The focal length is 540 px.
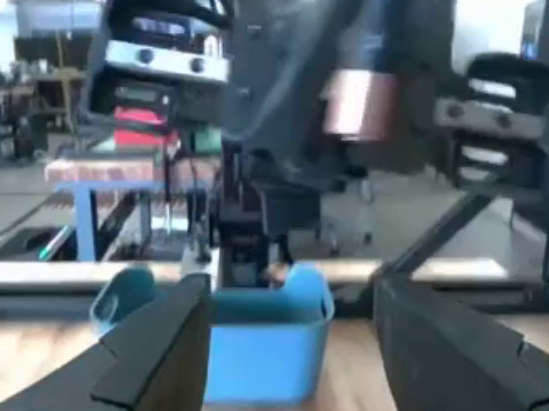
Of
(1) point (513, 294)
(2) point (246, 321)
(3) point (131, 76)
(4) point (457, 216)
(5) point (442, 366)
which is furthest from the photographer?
(1) point (513, 294)

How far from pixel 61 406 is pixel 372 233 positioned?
355.8 cm

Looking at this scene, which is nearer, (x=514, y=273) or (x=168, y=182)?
(x=514, y=273)

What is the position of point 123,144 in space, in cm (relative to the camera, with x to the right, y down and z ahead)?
(-55.1, -22.1, 194.3)

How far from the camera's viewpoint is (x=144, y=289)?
54.6cm

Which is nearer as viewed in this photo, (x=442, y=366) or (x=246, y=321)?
(x=442, y=366)

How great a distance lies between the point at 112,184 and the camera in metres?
1.649

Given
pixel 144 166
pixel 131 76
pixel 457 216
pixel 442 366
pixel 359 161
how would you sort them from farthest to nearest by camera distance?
pixel 144 166
pixel 457 216
pixel 131 76
pixel 359 161
pixel 442 366

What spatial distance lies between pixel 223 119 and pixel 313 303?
0.355 m

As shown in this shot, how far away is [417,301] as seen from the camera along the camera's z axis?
3.60 inches

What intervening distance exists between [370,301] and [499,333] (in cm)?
54.8

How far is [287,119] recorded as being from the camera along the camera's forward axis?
0.595 ft

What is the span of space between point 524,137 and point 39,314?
55.0 cm

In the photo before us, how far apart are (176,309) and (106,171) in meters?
1.634

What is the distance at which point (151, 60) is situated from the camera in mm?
211

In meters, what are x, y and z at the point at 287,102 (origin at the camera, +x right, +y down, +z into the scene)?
(0.004, -0.034, 0.179)

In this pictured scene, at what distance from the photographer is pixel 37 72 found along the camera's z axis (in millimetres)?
4614

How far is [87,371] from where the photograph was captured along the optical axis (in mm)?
65

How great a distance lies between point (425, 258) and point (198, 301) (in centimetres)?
54.3

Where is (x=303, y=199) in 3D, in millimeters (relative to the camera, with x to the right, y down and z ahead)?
(17, -3, 323)

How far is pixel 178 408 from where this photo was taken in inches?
3.01

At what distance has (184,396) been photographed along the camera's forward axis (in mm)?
80

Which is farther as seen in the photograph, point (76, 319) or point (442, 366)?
point (76, 319)
